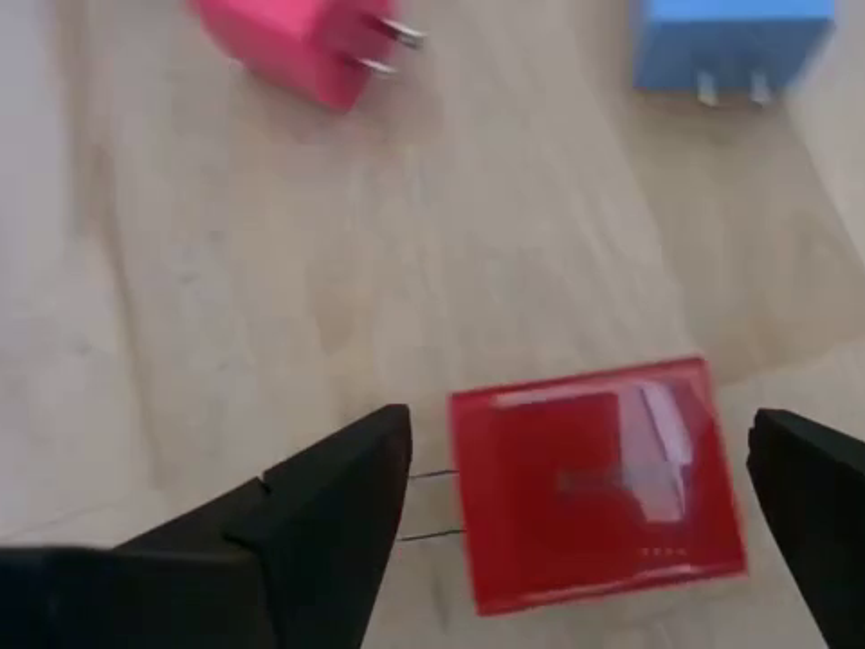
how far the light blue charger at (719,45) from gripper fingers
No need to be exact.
approx 4 in
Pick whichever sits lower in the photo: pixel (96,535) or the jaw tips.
pixel (96,535)
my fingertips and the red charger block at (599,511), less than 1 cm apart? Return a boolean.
false
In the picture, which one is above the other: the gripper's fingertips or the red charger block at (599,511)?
the gripper's fingertips
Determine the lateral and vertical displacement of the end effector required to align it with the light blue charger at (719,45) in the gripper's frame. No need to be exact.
1 in right, then 3 in up
